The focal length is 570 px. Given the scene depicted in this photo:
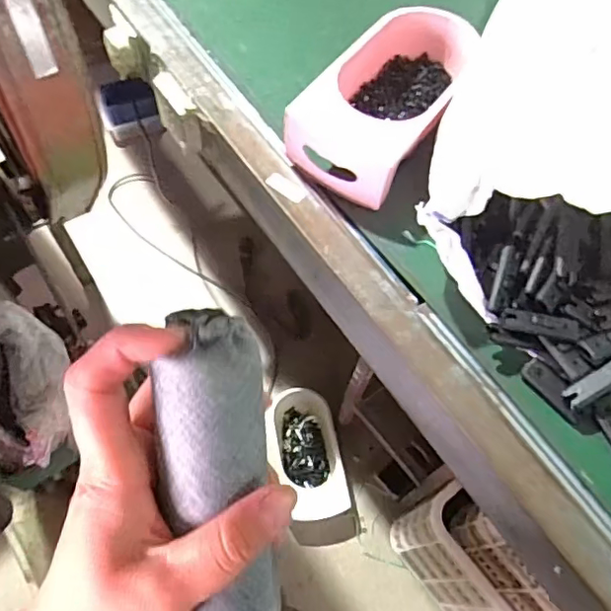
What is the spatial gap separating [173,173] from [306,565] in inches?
43.41

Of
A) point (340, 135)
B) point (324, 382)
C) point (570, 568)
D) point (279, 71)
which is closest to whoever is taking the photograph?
point (570, 568)

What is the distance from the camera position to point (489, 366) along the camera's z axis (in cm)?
64.6

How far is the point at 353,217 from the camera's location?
2.444 ft

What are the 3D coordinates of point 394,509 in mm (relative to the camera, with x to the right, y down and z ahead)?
(212, 489, 1358)

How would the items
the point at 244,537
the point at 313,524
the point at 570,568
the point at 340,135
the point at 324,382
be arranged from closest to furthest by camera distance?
the point at 244,537 → the point at 570,568 → the point at 340,135 → the point at 313,524 → the point at 324,382

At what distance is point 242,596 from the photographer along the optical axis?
22.3 cm

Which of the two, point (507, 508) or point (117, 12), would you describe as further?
point (117, 12)

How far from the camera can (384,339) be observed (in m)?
0.659

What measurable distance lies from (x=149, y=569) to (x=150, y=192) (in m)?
1.573

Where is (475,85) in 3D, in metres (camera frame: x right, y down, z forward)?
(0.196, -0.254, 0.670)

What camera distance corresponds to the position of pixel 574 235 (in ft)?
2.116

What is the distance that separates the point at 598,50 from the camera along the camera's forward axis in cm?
56.6

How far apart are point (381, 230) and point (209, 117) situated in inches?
11.04

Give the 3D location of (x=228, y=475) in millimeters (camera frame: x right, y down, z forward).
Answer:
(-29, 63, 210)

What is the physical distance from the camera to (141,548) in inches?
8.14

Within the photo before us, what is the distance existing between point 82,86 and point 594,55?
0.500 m

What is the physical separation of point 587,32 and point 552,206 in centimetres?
18.3

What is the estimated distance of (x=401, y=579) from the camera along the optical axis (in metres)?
1.330

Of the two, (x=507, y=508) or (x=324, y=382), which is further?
(x=324, y=382)

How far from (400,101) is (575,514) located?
57.5 cm

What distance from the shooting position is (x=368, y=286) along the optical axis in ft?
2.222

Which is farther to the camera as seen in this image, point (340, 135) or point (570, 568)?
point (340, 135)
